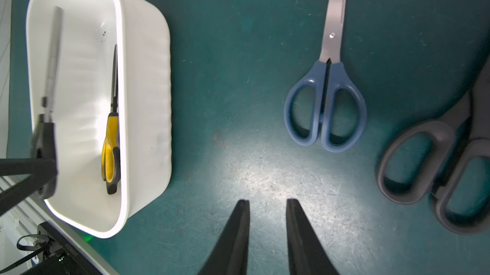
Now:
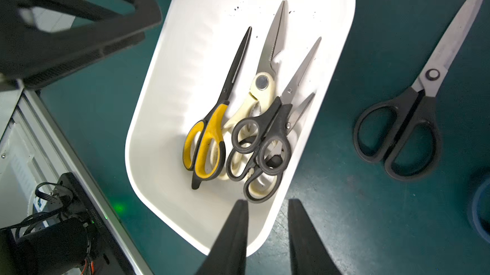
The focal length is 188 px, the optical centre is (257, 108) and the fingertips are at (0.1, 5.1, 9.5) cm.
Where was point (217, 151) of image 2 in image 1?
[113, 156]
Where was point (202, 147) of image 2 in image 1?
[107, 158]
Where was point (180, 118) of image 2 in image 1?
[93, 141]
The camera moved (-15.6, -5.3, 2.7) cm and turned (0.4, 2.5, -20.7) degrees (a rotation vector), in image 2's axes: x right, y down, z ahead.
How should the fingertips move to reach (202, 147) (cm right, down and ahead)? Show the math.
In image 1: (107, 158)
Lens distortion: small
With the camera's turn undone = (107, 158) rotated by (-0.4, -2.5, 20.7) degrees = (84, 101)
Disparity in x = 84 - 202 = -118 px
Pixels from centre = 84 - 257 = -173 px
Depth = (focal length * move right - pixels from centre * move ahead) / disparity = (188 * (-15.6) - (-173) * 2.7) / (-118) = (-2932.8 - (-467.1)) / (-118) = -2465.7 / (-118) = 20.9 cm
Right of the camera ≈ -6.1 cm
Down from the camera ≈ 4.0 cm
Offset = (right, down, depth) - fingertips = (-6.1, 4.0, 20.9) - (0.1, 5.1, 9.5) = (-6.2, -1.1, 11.4) cm
Between the fingers? no
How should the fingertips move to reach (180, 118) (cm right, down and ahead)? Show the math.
In image 1: (93, 141)
Lens distortion: small
With the camera's turn undone = (93, 141) rotated by (-0.4, -2.5, 20.7) degrees = (77, 80)
Disparity in x = 77 - 180 = -103 px
Pixels from centre = 77 - 257 = -180 px
Depth = (focal length * move right - pixels from centre * move ahead) / disparity = (188 * (-15.6) - (-180) * 2.7) / (-103) = (-2932.8 - (-486)) / (-103) = -2446.8 / (-103) = 23.8 cm
Right of the camera ≈ -9.7 cm
Down from the camera ≈ 1.1 cm
Offset = (right, down, depth) - fingertips = (-9.7, 1.1, 23.8) - (0.1, 5.1, 9.5) = (-9.8, -4.0, 14.3) cm
Between the fingers? no
